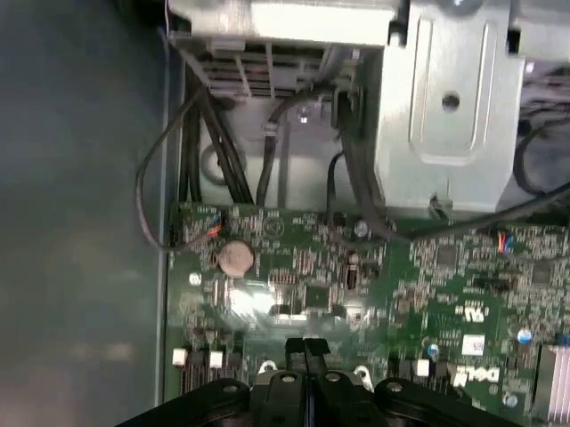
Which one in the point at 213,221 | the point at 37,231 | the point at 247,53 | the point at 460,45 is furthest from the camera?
the point at 213,221

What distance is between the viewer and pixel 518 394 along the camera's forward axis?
0.217 meters

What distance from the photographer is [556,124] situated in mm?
215

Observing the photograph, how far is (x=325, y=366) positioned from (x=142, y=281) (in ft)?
0.340

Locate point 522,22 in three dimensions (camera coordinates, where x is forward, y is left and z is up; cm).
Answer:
(11.9, -8.1, 6.7)

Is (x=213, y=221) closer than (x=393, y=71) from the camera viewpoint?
No

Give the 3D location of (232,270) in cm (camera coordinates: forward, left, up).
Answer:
(20.3, 3.0, -3.0)

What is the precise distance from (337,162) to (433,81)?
0.100m

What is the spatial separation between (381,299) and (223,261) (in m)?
0.097

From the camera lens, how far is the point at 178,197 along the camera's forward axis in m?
0.214

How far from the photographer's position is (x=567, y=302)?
0.693 ft

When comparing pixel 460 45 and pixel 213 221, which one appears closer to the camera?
pixel 460 45

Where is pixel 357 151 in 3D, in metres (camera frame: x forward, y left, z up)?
(0.131, -0.027, 0.025)

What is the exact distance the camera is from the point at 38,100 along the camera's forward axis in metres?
0.095

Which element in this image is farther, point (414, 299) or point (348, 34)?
point (414, 299)

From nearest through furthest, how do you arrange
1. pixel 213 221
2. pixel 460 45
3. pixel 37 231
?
pixel 37 231
pixel 460 45
pixel 213 221

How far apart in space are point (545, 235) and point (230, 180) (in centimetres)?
19.1

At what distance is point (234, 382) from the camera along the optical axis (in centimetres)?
10.9

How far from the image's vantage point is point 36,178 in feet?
0.313

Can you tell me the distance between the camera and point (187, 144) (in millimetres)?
216

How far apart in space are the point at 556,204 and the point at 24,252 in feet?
0.854

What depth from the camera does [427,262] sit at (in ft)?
0.687
